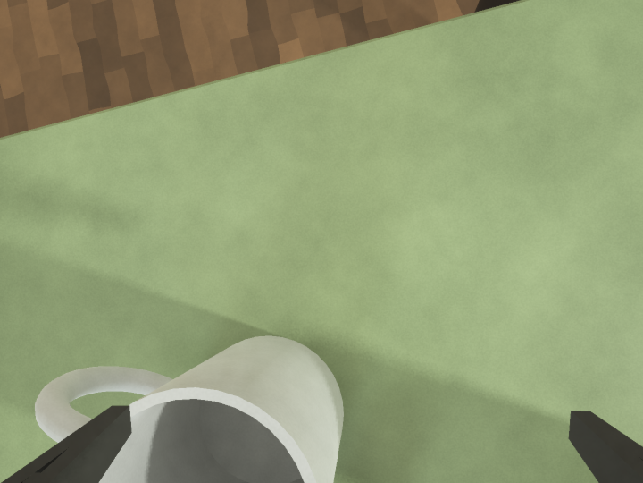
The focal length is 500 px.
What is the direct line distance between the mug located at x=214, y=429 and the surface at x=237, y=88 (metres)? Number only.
0.159

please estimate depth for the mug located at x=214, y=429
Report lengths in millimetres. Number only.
227

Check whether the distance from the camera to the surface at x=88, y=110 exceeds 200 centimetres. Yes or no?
No.

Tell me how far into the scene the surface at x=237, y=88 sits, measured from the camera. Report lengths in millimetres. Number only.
238

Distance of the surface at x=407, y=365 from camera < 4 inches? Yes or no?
No.

